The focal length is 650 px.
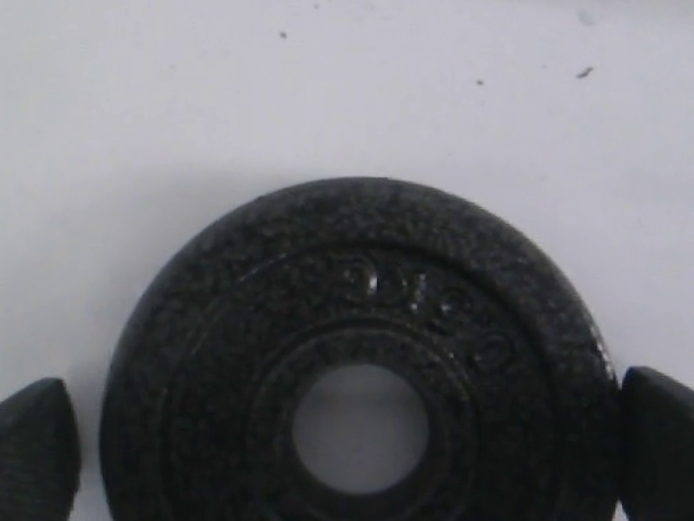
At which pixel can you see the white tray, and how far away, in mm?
(319, 73), 122 mm

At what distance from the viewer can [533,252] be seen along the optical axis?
0.356 ft

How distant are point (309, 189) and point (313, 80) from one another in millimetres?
26

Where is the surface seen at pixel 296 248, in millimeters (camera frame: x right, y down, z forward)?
(-8, -2, 107)

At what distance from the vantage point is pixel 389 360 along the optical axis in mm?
109

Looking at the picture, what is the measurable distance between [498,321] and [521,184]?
2.9 cm

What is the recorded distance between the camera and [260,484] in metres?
0.108

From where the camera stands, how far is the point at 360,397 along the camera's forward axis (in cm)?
11.8

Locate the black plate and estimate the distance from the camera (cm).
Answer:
(360,405), 11.8 cm

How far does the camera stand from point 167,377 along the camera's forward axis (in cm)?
10.7

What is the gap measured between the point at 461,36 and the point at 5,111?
0.086 m

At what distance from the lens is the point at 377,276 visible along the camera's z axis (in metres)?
0.108

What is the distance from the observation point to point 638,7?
4.76 inches

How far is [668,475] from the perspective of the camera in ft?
0.338

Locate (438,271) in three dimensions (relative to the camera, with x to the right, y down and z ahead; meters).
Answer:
(0.015, 0.002, 0.108)

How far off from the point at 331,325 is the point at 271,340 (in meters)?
0.010
